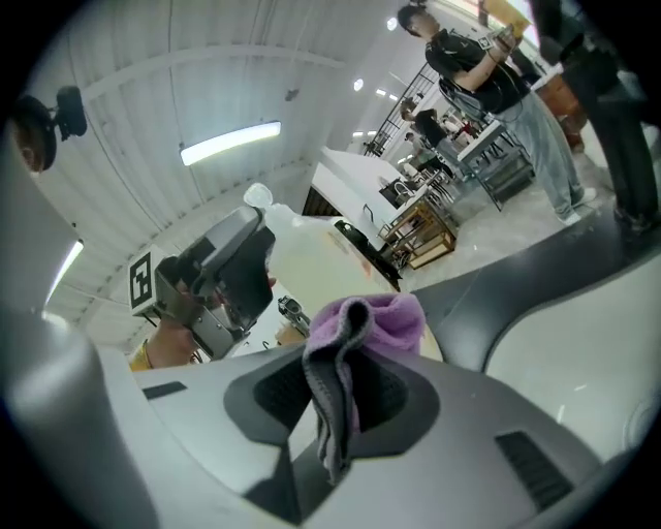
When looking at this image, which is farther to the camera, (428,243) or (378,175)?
(378,175)

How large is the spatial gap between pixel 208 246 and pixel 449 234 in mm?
2328

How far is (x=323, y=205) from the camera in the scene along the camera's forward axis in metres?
4.479

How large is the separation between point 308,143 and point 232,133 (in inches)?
67.95

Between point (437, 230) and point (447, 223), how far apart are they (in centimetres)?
22.0

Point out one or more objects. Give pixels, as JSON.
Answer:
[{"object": "bottle", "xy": [305, 263]}, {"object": "cloth", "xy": [377, 315]}]

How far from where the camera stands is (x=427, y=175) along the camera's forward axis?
299.8cm

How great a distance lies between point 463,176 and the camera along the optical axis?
2.046 m

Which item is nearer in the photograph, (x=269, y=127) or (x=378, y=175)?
(x=269, y=127)

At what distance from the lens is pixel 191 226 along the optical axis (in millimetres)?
1737

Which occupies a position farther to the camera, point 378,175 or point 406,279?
point 378,175

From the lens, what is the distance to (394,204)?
2791mm

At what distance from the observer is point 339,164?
2.459m

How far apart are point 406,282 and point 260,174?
291.8cm

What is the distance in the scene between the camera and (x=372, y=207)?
257.6cm

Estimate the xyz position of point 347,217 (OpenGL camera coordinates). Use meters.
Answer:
(0.298, 1.051, -3.374)

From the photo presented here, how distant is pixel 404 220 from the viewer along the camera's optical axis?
1.855 meters

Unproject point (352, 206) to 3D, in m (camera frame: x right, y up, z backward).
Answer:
(0.422, 1.332, -3.405)
